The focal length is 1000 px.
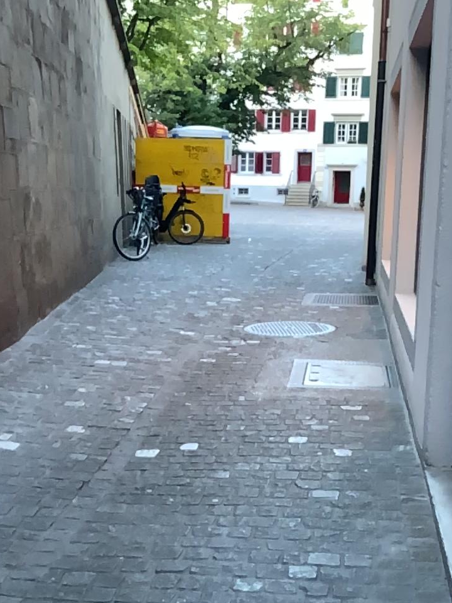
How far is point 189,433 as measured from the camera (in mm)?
4609

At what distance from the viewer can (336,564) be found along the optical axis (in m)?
3.13

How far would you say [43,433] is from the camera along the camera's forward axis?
4.59 meters

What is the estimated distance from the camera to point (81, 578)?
10.0 ft

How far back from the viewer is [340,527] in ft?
11.3
